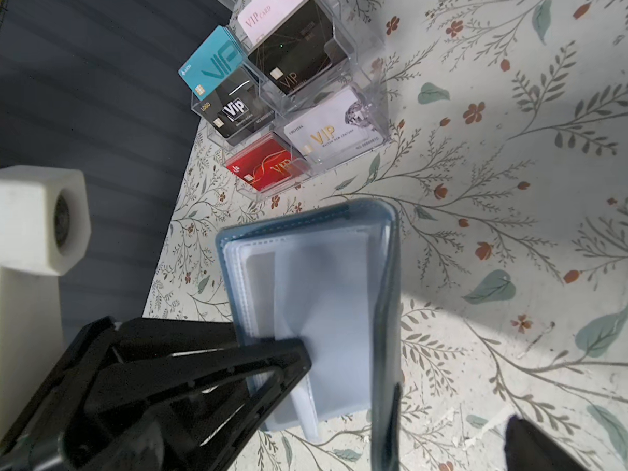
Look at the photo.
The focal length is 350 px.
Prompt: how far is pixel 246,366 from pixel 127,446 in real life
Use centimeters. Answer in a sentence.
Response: The distance is about 6.5 cm.

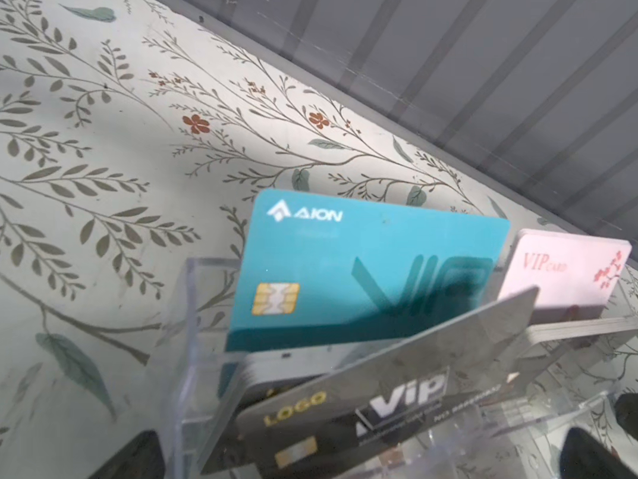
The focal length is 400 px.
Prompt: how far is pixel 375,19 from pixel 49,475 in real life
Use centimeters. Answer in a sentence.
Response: The distance is about 32.9 cm.

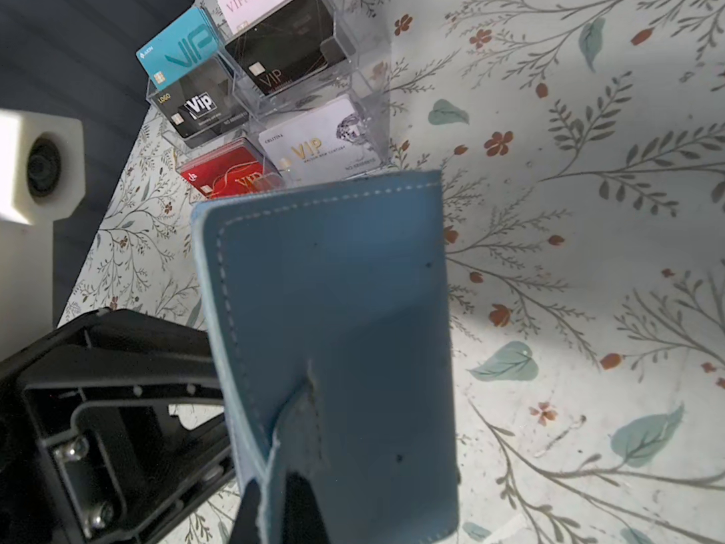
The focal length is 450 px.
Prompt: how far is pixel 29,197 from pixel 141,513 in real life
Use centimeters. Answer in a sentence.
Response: The distance is about 9.6 cm.

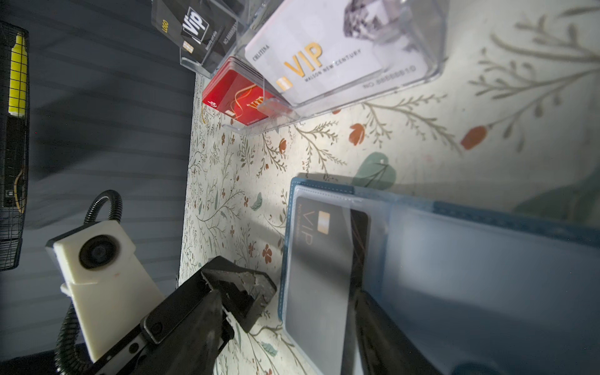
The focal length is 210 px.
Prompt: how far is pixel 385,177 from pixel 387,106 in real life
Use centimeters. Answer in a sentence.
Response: The distance is about 3.3 cm.

